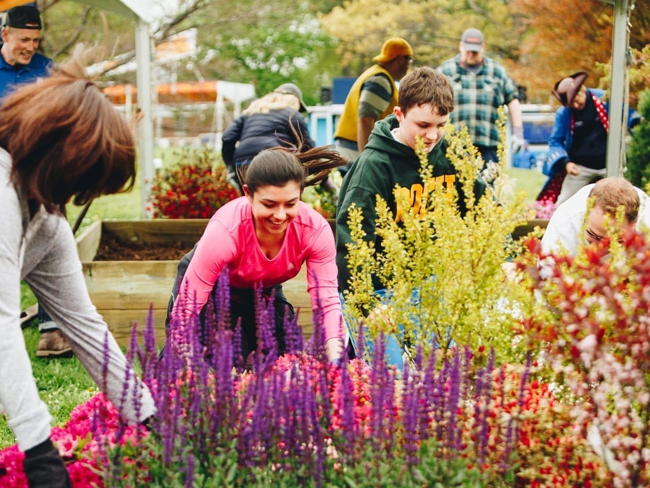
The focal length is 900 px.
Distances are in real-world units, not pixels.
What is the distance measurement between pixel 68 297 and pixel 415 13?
83.2 ft

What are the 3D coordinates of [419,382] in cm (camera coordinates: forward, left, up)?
(249, -26, -38)

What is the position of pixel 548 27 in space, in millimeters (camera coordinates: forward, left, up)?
(14268, -3494, 3385)

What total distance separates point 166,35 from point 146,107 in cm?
466

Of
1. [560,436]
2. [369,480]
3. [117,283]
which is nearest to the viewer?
[369,480]

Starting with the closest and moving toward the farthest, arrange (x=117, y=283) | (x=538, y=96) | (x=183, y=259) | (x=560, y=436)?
(x=560, y=436)
(x=183, y=259)
(x=117, y=283)
(x=538, y=96)

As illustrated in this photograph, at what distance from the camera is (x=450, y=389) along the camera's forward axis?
2417 mm

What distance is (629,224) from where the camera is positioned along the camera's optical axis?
3.33 metres

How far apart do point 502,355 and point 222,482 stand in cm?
117

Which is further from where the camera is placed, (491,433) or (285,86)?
(285,86)

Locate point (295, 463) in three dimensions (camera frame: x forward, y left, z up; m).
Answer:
(2.34, 0.08, -0.57)

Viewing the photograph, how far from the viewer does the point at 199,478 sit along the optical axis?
2219mm

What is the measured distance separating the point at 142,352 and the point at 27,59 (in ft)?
12.7

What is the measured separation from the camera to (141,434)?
2.43m

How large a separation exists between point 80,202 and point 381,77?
4.72m

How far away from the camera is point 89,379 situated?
16.4 ft

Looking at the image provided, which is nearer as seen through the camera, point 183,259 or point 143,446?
point 143,446

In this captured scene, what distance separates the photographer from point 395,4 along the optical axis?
27.6m

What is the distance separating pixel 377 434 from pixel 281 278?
166 cm

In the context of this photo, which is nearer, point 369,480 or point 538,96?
point 369,480

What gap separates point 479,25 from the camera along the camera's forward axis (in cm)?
2698

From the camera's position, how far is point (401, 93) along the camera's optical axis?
428 centimetres

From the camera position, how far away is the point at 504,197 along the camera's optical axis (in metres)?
3.35
